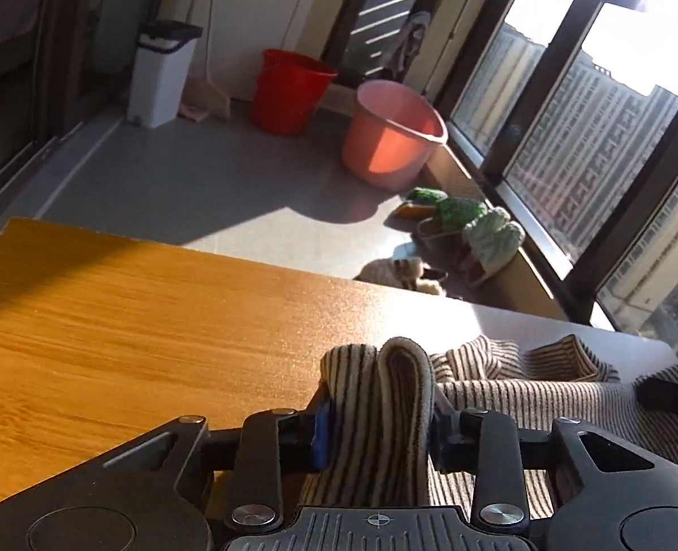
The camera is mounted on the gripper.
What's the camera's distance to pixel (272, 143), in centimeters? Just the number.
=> 169.7
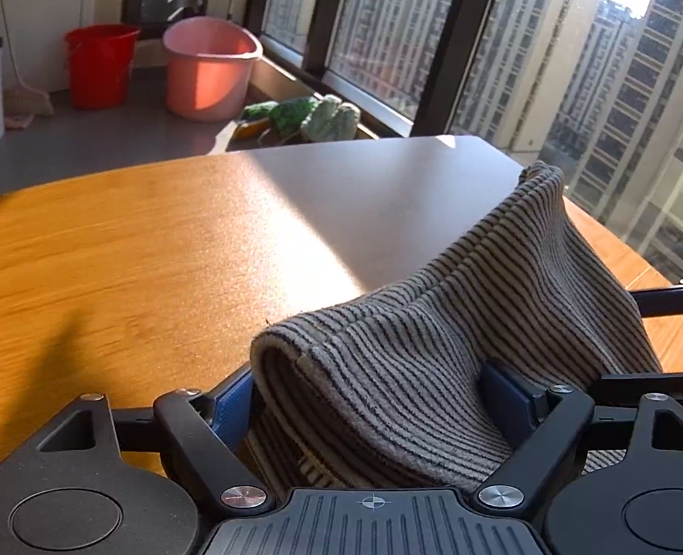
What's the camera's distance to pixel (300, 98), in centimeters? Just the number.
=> 149.2
